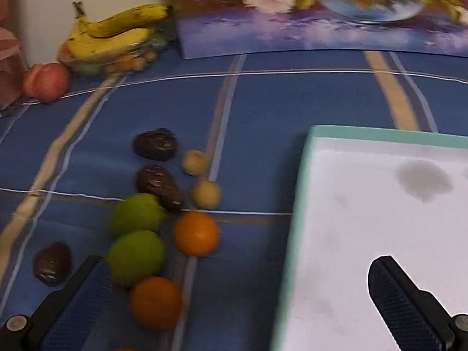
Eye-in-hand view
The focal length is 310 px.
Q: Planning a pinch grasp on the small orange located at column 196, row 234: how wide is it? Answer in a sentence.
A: Side to side, the width of the small orange located at column 196, row 234 is about 3.6 cm.
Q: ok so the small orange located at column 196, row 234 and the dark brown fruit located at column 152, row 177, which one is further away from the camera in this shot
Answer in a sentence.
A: In this photo, of the small orange located at column 196, row 234 and the dark brown fruit located at column 152, row 177, the more distant one is the dark brown fruit.
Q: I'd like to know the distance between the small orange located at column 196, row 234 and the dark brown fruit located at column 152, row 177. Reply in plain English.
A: Straight-line distance, the small orange located at column 196, row 234 to the dark brown fruit located at column 152, row 177: 7.7 cm.
